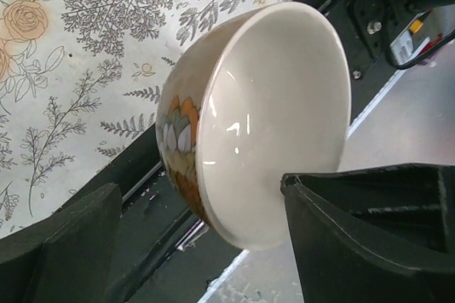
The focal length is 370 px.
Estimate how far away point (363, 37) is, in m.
0.393
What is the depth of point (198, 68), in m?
0.141
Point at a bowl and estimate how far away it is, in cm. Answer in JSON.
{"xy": [273, 103], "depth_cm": 21.2}
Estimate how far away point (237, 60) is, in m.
0.194
